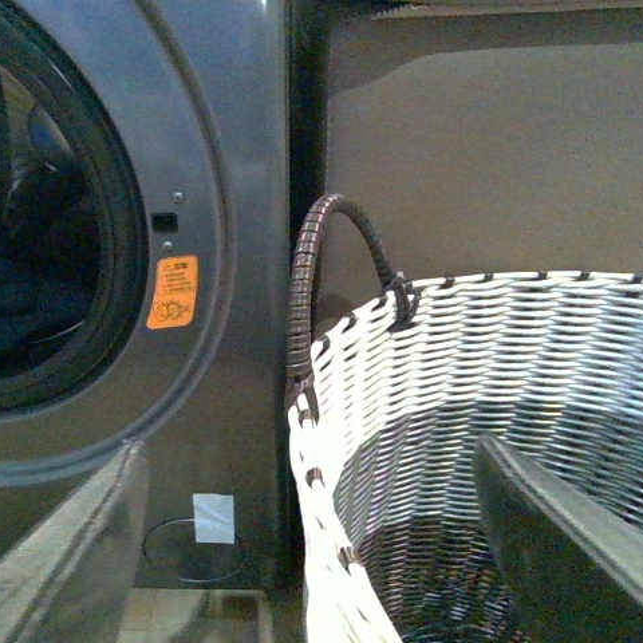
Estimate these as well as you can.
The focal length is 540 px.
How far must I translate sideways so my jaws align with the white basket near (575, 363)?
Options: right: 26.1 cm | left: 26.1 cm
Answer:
right: 26.1 cm
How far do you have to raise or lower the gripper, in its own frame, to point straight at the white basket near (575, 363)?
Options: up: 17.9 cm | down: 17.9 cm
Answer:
down: 17.9 cm
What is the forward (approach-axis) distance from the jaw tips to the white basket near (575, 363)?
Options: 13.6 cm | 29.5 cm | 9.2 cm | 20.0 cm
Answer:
29.5 cm
